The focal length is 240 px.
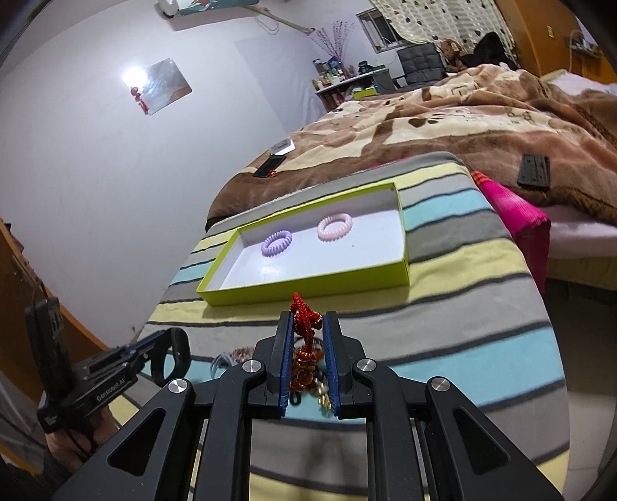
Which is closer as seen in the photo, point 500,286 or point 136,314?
point 500,286

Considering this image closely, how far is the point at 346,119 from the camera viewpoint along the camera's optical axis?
3.518 feet

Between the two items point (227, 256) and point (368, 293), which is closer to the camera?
point (368, 293)

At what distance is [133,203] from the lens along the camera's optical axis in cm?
124.1

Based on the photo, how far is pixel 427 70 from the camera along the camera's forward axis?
1.622 metres

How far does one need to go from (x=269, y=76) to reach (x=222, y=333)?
2349mm

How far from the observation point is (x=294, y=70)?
2.023 m

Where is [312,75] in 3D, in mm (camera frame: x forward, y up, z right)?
(2200, 1969, 54)

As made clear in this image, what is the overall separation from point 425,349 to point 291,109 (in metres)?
2.408

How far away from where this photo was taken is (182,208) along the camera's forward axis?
150.0 cm

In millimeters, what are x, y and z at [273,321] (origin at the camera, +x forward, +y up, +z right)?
(254, -77, -38)

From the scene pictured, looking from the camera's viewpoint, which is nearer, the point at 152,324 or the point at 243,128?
the point at 152,324

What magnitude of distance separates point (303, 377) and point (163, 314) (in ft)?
1.262

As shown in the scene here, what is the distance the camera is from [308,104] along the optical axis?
86.97 inches

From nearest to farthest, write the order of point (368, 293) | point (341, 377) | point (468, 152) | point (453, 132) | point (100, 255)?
point (341, 377) < point (368, 293) < point (468, 152) < point (453, 132) < point (100, 255)

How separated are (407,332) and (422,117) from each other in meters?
0.872

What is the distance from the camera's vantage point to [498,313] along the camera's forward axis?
14.1 centimetres

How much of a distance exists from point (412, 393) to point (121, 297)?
1.739 metres

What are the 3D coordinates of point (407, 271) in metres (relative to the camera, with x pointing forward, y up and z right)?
(0.204, -0.018, 0.089)

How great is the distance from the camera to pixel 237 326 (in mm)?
274

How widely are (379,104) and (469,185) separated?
4.089 ft

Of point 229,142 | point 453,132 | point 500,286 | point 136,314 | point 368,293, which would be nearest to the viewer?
point 500,286

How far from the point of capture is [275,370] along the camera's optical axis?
0.076m
